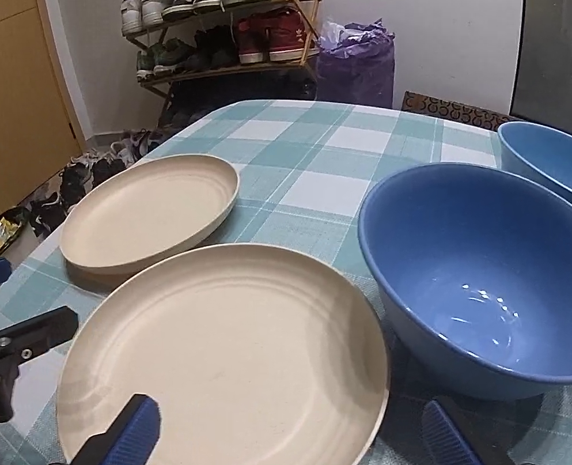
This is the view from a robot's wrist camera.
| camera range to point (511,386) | 4.3 inches |
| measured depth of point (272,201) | 13.9 inches |
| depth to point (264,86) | 47.2 inches |
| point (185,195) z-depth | 14.9 inches |
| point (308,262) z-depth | 9.3 inches |
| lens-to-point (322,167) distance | 16.0 inches |
